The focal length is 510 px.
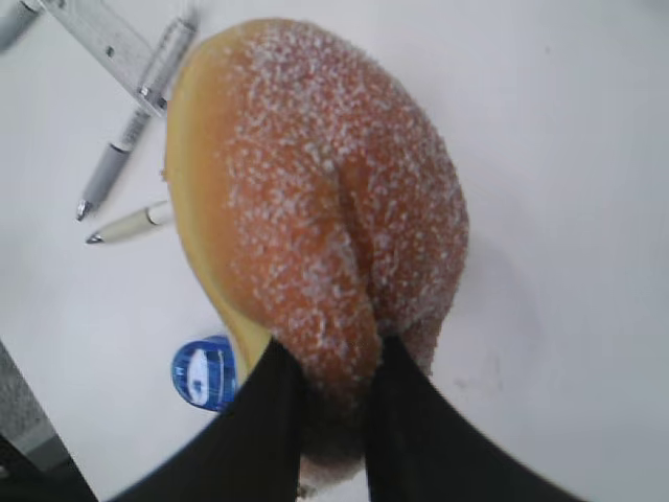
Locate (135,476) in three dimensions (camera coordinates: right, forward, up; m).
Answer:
(-0.123, 0.317, -0.151)

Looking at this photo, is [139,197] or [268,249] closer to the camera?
[268,249]

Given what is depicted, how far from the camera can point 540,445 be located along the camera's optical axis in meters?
0.229

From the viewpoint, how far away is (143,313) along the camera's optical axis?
1.031 ft

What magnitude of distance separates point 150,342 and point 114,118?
5.49 inches

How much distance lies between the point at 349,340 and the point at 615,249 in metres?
0.169

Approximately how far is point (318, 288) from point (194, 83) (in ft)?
0.165

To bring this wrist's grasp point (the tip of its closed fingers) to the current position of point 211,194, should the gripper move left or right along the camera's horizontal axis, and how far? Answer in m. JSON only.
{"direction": "left", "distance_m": 0.023}

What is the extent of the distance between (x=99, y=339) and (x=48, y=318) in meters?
0.046

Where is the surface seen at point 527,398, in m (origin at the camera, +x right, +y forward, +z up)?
(0.085, 0.231, -0.075)

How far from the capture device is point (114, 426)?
1.063ft

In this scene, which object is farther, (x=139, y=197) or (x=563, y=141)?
(x=139, y=197)

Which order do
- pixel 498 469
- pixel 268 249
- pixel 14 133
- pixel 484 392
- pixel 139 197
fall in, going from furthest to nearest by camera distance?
1. pixel 14 133
2. pixel 139 197
3. pixel 484 392
4. pixel 268 249
5. pixel 498 469

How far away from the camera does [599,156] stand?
8.62 inches

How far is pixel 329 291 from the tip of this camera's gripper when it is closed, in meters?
0.033

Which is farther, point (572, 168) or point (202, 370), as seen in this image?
point (202, 370)

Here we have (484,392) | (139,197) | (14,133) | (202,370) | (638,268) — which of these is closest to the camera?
(638,268)

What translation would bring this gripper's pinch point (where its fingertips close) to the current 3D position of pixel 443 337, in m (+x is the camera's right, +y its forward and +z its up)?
(0.052, 0.124, -0.025)

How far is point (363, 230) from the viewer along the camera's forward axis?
0.101 meters

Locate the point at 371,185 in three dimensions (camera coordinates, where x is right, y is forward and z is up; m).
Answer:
(0.007, 0.102, 0.009)

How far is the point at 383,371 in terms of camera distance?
0.093 metres

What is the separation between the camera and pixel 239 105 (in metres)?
0.098

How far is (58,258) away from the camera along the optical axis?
0.341 metres

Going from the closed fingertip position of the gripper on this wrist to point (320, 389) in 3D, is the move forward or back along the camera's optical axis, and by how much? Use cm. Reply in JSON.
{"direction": "back", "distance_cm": 2.5}

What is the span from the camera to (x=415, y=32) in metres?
0.247

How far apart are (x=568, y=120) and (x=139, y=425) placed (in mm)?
292
